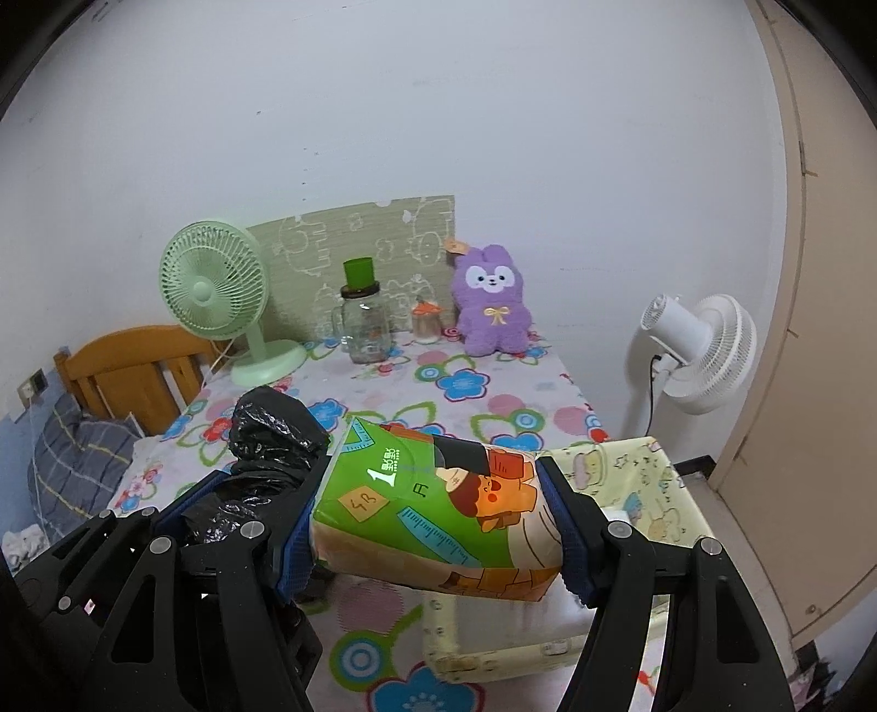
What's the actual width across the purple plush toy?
12.6 centimetres
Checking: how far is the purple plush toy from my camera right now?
59.1 centimetres
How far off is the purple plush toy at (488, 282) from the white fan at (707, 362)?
49.2 centimetres
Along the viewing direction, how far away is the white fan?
53.3 centimetres
